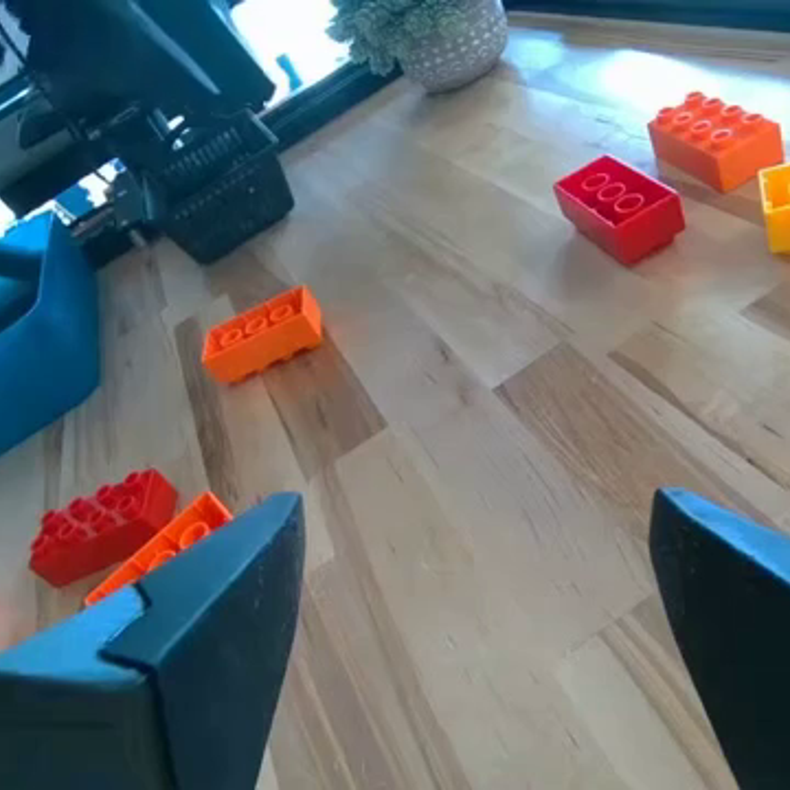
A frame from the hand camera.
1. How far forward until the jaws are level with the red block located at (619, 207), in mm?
237 millimeters from the fingertips.
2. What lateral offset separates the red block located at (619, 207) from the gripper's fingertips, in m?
It's 0.08 meters right.
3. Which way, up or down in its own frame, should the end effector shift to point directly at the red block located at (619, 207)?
Move up.
